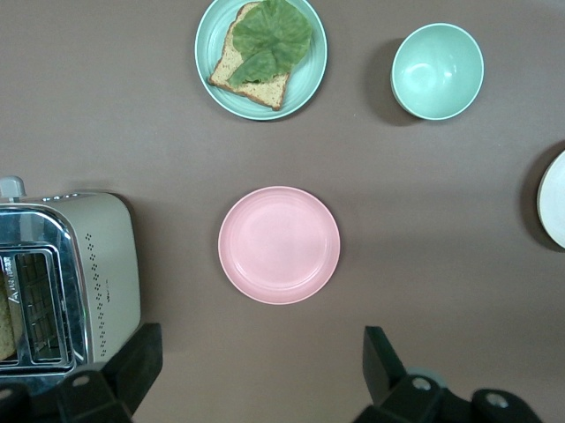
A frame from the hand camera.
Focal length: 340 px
Q1. fingertips to the pink plate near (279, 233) under 30 centimetres? True or false?
A1. False.

